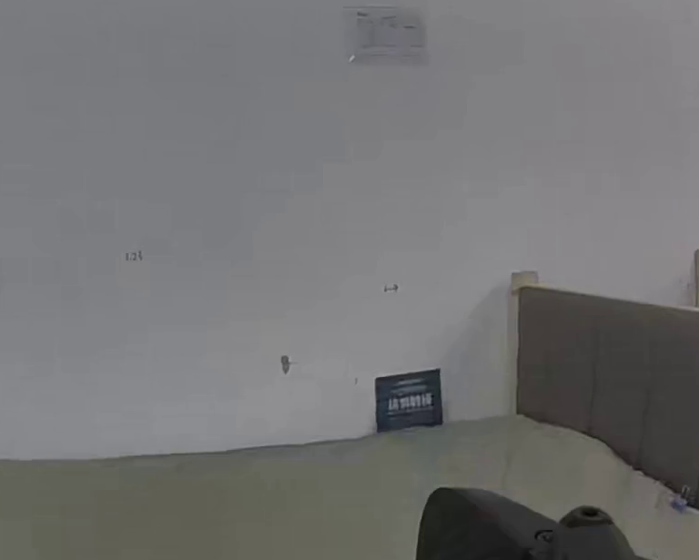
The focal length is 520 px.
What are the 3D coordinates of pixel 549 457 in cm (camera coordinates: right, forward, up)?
(40.2, 94.4, -33.6)

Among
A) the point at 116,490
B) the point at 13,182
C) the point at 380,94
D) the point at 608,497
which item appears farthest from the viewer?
the point at 380,94

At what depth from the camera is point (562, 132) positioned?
4.545ft

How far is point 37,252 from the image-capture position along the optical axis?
1043 millimetres

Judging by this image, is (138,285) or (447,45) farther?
(447,45)

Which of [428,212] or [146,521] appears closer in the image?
[146,521]

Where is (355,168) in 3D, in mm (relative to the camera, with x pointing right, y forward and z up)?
(20, 1231, 266)

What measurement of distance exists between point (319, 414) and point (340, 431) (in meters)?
0.073

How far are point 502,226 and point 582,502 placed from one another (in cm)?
76.1

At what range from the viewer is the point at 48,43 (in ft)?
3.346

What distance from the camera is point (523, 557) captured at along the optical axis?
79mm

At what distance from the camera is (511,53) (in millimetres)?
1334

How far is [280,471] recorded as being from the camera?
103.1cm

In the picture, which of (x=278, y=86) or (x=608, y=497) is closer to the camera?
(x=608, y=497)

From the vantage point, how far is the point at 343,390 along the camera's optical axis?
125.2cm

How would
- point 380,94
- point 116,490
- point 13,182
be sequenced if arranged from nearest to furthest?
point 116,490 → point 13,182 → point 380,94

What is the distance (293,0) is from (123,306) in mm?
863

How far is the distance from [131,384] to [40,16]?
0.954 meters

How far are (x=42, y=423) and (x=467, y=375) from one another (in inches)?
42.34

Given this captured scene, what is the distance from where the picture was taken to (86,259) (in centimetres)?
107.5

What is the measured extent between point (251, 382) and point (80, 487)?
46.1cm

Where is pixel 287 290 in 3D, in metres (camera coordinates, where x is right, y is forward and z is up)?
(-0.144, 1.203, -0.026)

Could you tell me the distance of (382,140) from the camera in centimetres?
124.6
